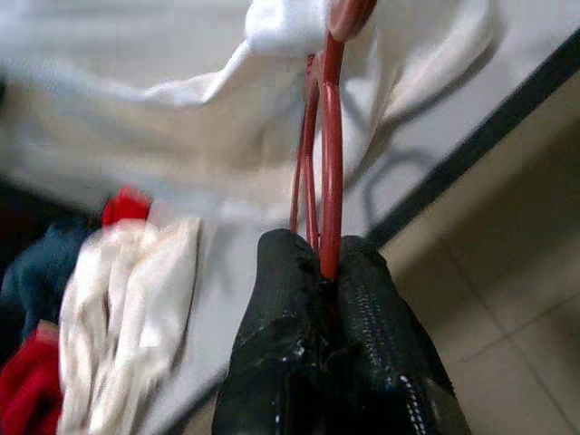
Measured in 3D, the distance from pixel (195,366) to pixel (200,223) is 13.9cm.
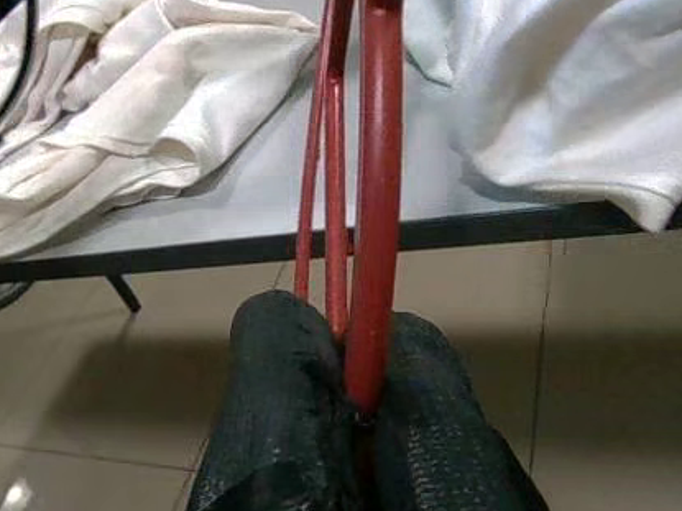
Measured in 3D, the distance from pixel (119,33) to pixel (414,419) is 42.6cm.
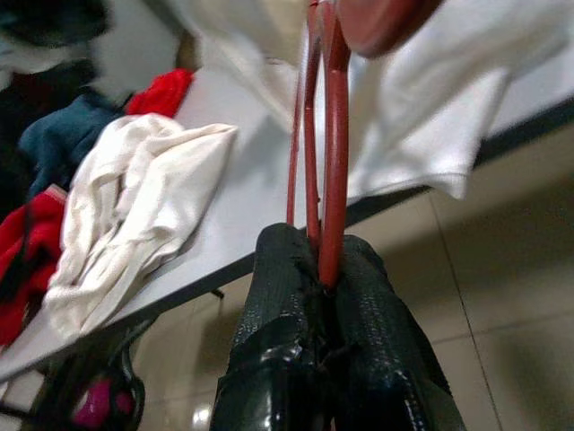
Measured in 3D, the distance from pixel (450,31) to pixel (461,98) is 3.2cm.
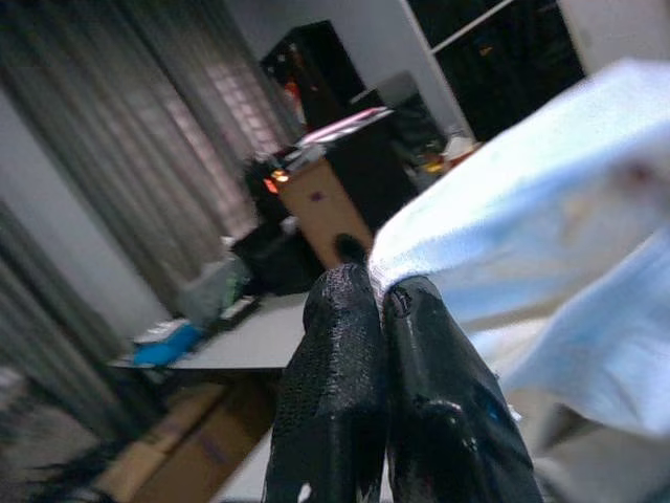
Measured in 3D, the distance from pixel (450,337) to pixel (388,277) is 2.3cm.
